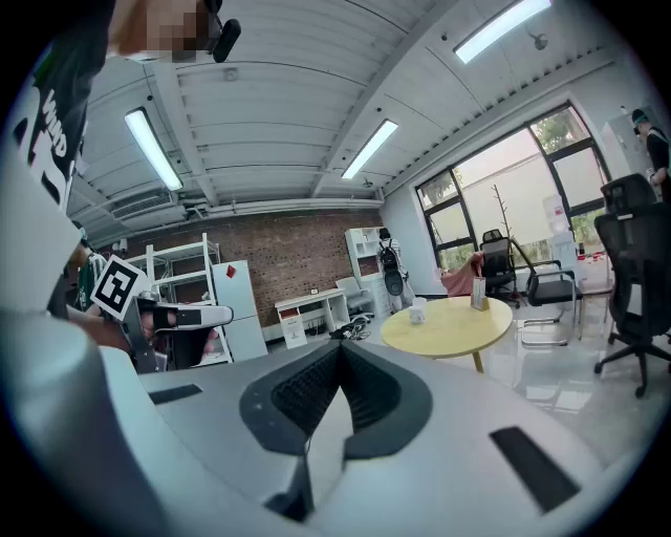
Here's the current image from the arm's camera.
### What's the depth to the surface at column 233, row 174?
2.11m.

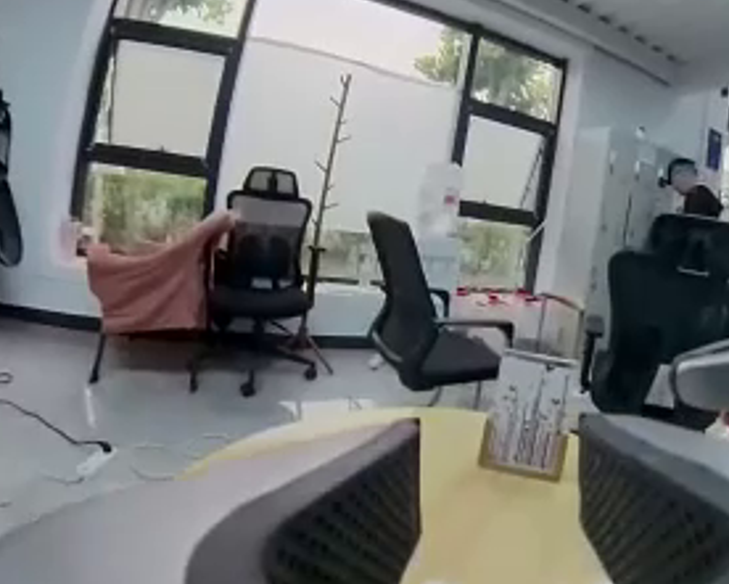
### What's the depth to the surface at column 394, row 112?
2.85m.

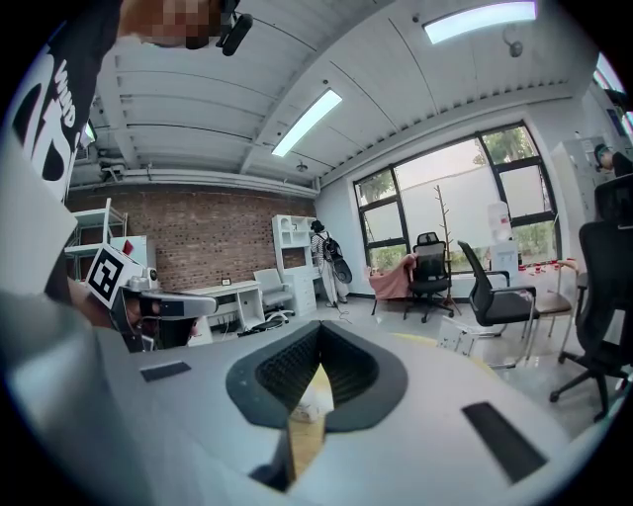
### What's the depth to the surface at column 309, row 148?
2.42m.

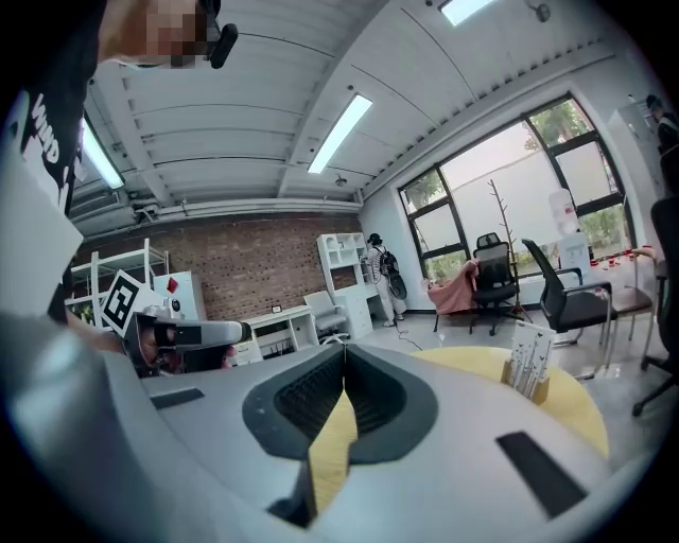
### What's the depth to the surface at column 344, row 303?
2.65m.

